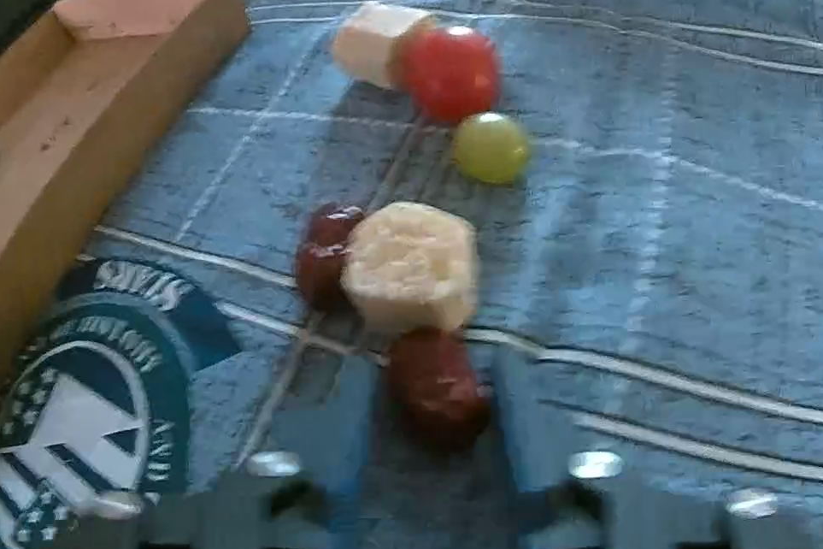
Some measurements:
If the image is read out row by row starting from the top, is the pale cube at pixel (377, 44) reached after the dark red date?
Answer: No
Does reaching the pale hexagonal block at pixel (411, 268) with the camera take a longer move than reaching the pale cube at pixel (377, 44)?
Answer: No
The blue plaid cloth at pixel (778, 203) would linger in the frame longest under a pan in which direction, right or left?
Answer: Right
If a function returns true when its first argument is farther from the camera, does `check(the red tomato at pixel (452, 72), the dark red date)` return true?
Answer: Yes
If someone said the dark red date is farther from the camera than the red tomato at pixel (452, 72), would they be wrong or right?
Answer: Wrong
